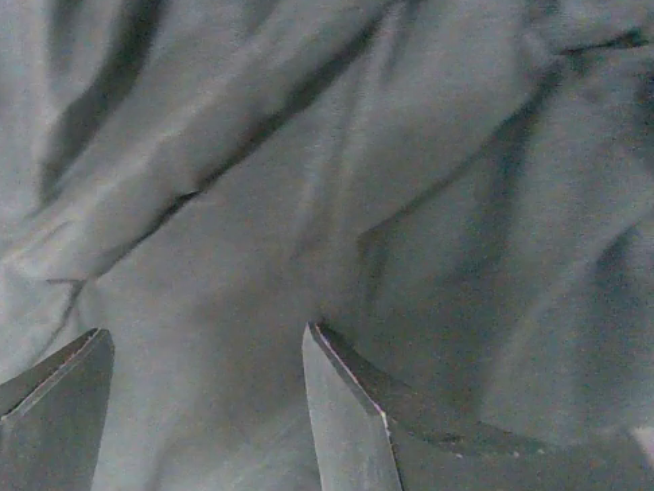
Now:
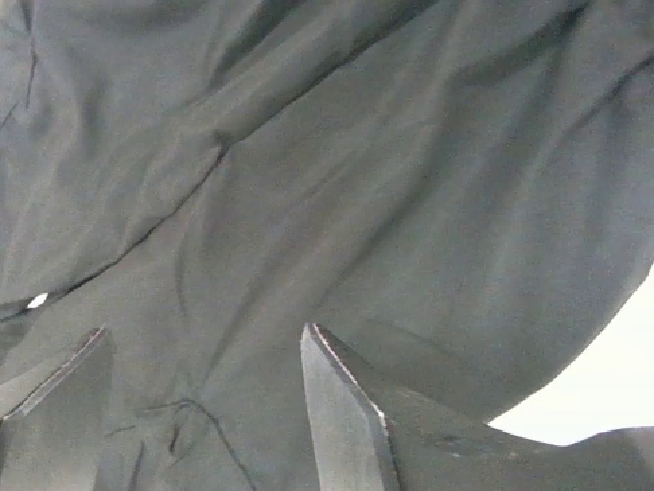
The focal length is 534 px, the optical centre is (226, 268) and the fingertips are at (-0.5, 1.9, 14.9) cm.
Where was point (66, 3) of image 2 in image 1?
out of view
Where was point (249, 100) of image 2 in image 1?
[85, 235]
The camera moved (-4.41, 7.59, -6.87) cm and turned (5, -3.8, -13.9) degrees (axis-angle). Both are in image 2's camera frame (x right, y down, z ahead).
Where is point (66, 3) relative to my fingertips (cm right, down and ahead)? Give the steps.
Same point in image 1: out of view, so can't triangulate
Depth ~ 30.0 cm
Right of the camera ~ -9.1 cm
Down from the camera ~ -15.1 cm
From the fingertips = (right, down, depth) - fingertips = (-9.1, -15.1, 30.0) - (-0.5, 1.9, 14.9) = (-8.6, -17.0, 15.1) cm
Between the fingers? no
